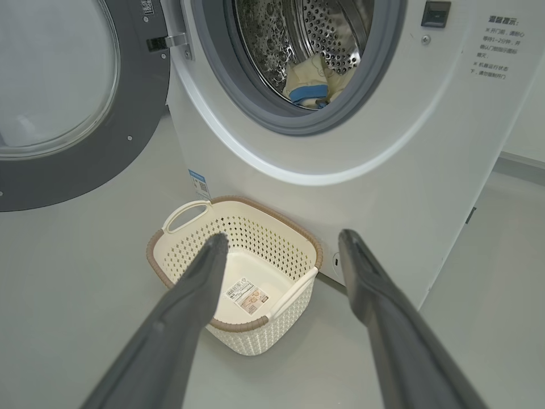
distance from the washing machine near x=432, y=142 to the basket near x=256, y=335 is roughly 32.3 centimeters
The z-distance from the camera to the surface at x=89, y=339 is 52.1 centimeters.
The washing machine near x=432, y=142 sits 28.9 centimeters from the camera.
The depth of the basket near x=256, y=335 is 38.6 centimeters.
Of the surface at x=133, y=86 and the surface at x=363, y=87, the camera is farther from the surface at x=133, y=86.
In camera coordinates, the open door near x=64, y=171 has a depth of 46.7 centimeters.
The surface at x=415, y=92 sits 28.9 centimeters from the camera.
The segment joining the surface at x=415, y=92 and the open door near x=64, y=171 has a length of 52.3 centimeters.
